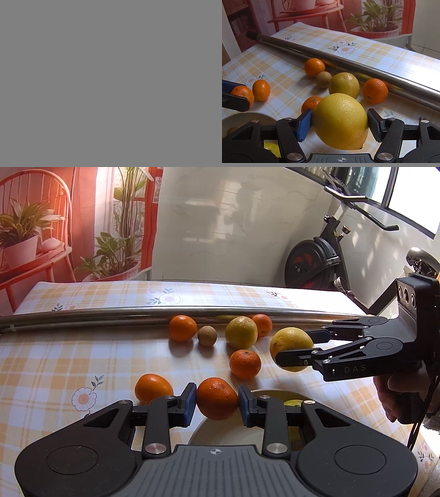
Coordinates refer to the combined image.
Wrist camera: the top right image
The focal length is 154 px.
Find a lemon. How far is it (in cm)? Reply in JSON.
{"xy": [340, 121], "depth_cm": 12.1}
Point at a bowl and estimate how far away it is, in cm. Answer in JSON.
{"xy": [244, 117], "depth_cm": 19.7}
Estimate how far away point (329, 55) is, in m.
0.290
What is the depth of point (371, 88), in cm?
20.8
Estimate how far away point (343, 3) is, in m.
0.831
